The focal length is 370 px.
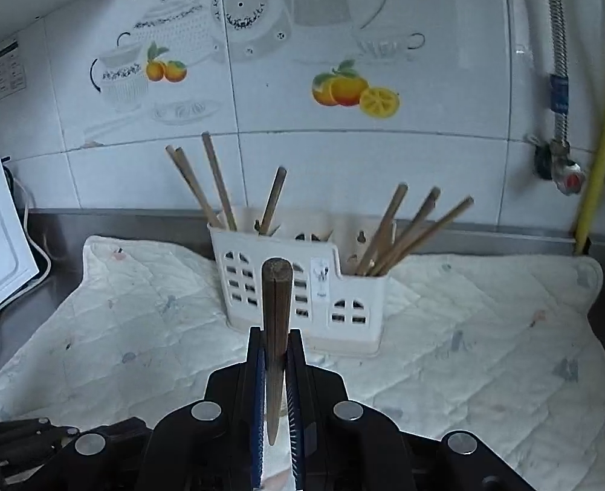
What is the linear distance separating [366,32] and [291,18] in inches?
3.42

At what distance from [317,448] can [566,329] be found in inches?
18.66

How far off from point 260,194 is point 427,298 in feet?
0.83

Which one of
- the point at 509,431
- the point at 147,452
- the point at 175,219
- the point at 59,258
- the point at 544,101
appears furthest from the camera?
the point at 59,258

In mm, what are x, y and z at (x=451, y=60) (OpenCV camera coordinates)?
(167, -200, 349)

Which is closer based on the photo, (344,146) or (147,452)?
(147,452)

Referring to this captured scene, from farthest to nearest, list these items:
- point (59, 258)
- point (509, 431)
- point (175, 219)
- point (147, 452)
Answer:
point (59, 258), point (175, 219), point (509, 431), point (147, 452)

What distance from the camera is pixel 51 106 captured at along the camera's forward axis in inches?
19.25

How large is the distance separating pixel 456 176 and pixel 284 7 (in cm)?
27.8

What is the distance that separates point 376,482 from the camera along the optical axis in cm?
5.9

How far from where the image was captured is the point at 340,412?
7.9 cm

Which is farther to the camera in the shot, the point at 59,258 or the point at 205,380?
the point at 59,258

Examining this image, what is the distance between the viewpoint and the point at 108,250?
546 millimetres

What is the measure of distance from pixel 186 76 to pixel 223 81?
53 millimetres

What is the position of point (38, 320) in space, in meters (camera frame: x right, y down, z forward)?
(-0.431, 0.125, 0.494)

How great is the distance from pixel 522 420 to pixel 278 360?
0.32 m

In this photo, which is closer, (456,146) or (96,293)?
(456,146)

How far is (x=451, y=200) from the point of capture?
42.6 cm

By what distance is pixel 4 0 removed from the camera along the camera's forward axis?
266 mm

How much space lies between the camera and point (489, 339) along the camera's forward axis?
40.2cm

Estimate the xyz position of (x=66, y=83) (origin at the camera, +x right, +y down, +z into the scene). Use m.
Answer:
(-0.369, -0.260, 0.463)

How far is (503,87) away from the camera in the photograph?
0.35m

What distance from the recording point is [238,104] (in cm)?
43.1
